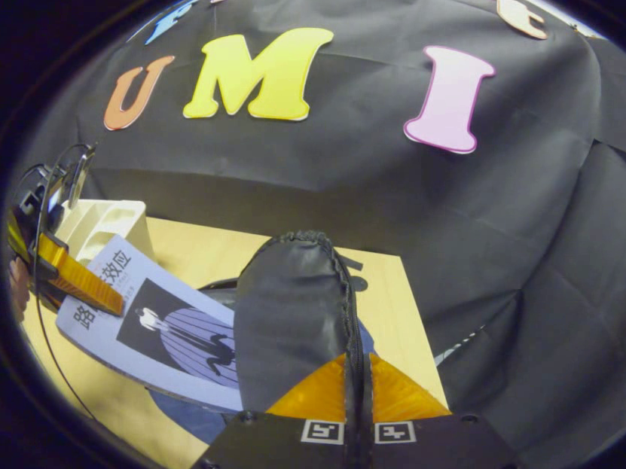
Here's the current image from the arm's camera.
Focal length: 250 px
Operator: I'd like to know the distance between the surface at (557, 323) and the surface at (466, 155).
1. 109.6 cm
2. 205.9 cm
3. 58.3 cm
Robot: 3
Operator: camera to the surface at (557, 323) longer than camera to the surface at (337, 341)?
1. Yes
2. No
Robot: 1
Operator: Which has the larger distance to the camera, the surface at (485, 221) or the surface at (415, 339)?
1. the surface at (415, 339)
2. the surface at (485, 221)
Robot: 2
Operator: Along the viewing direction, how far away is the surface at (466, 155)?
1. 47.4 cm
2. 99.1 cm
3. 22.7 cm
Robot: 1
Operator: the depth at the surface at (387, 153)?
1. 77.8 cm
2. 52.2 cm
3. 173.1 cm
4. 116.1 cm
Robot: 2
Operator: distance camera the surface at (346, 88)
1. 119.2 cm
2. 46.2 cm
3. 74.2 cm
4. 28.8 cm
Robot: 2
